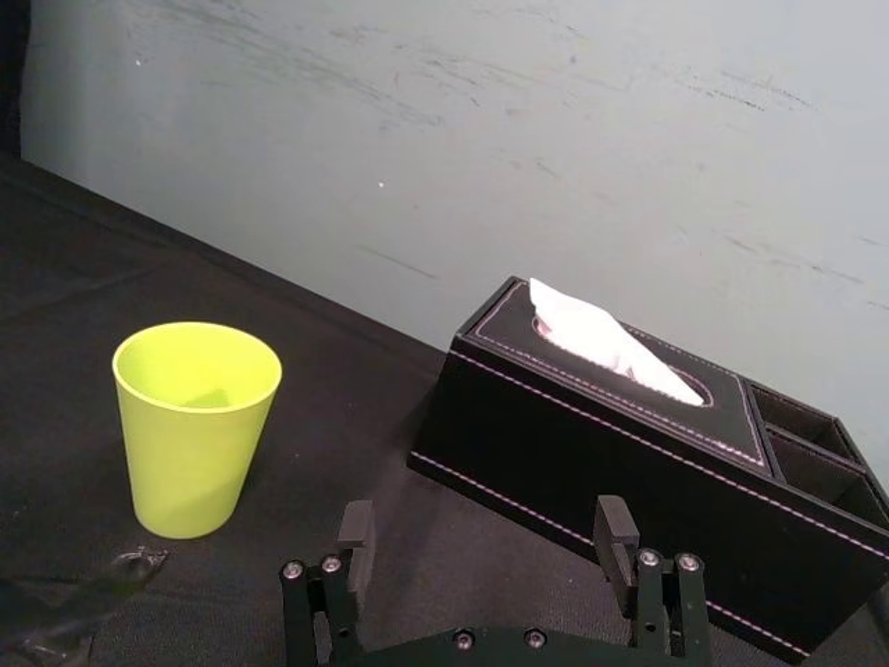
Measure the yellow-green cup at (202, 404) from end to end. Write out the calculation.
Real span ≈ 9.4 cm
Edge pixels: (190, 323), (220, 525)
Span in pixels = √((220 − 190)² + (525 − 323)²) = 204 px
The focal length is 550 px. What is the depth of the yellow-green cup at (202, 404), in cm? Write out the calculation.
Depth = focal length × real span / span in pixels = 550 × 9.4 / 204 = 25.3 cm
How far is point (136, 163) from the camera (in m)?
0.82
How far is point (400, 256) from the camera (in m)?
0.73
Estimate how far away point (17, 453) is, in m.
0.26
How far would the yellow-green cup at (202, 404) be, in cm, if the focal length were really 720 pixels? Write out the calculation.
Depth = focal length × real span / span in pixels = 720 × 9.4 / 204 = 33.2 cm
